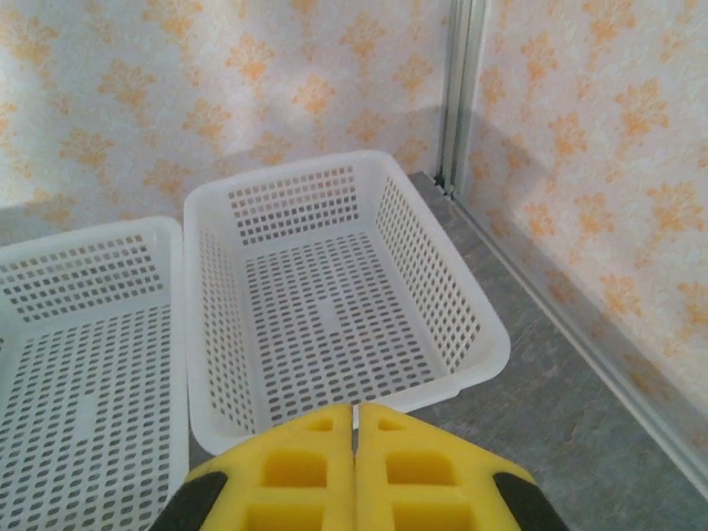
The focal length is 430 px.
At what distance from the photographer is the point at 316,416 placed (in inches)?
3.26

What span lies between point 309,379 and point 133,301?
251 mm

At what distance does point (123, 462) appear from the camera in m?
0.403

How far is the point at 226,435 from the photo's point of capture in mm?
333

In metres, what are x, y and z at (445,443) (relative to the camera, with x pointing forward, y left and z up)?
(0.073, -0.015, -0.031)

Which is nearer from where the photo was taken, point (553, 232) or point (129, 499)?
point (129, 499)

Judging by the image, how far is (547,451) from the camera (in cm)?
39.9

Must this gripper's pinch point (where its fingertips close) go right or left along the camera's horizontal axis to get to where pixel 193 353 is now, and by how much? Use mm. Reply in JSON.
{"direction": "left", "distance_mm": 141}

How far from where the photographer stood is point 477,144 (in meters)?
0.648

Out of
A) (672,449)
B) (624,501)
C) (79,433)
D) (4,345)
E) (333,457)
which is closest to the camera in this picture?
(333,457)

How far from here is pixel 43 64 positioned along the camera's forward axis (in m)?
0.440

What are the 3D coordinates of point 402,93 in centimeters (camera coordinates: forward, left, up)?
(61.5, -6.2, 24.0)

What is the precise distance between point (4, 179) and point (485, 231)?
2.072ft

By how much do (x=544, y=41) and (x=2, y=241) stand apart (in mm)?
693

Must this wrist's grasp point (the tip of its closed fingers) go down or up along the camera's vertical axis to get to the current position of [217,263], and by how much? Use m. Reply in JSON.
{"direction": "up", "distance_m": 0.033}

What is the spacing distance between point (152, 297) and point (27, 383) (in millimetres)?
153

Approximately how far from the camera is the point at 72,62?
1.468 feet

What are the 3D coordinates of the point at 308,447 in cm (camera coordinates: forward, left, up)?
(7.2, 0.8, -3.1)

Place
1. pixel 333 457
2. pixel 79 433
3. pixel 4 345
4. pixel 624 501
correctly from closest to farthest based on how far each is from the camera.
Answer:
pixel 333 457, pixel 624 501, pixel 79 433, pixel 4 345

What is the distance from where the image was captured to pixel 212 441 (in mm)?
315

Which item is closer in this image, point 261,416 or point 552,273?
point 261,416

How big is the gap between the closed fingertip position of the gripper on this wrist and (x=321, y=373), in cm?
37.6

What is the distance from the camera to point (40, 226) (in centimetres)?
54.8

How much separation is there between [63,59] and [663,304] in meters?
0.662

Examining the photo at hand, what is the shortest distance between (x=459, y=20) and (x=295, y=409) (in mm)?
512

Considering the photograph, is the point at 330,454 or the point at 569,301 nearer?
the point at 330,454

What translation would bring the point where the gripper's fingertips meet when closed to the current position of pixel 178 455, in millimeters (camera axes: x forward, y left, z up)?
(217, 130, -104)
